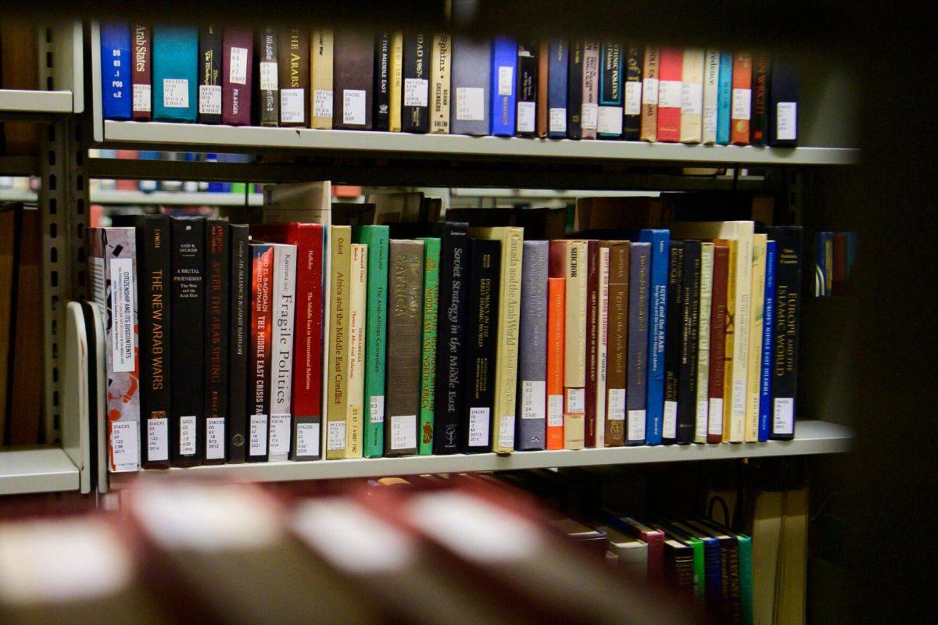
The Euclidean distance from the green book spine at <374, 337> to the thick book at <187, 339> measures 0.19 meters.
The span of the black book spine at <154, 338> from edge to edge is 0.03 meters.
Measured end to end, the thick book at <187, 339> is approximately 0.24 meters.
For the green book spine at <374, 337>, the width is 0.02 meters.
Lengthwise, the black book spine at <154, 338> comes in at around 0.24 meters.
